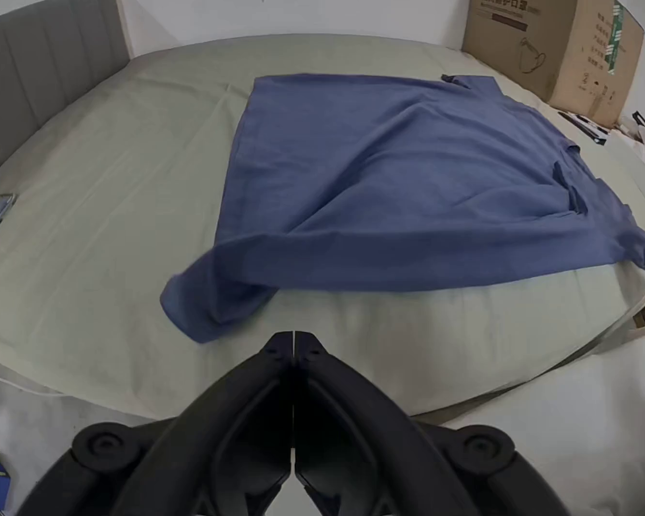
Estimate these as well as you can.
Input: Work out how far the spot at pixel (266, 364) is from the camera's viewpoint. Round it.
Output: 9 cm from the camera.
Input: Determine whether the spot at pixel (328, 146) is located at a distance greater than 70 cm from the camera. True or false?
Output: false
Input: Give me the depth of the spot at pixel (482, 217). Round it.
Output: The camera is 24 cm from the spot at pixel (482, 217).
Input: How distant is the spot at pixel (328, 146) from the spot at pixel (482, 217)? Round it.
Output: The distance is about 19 cm.
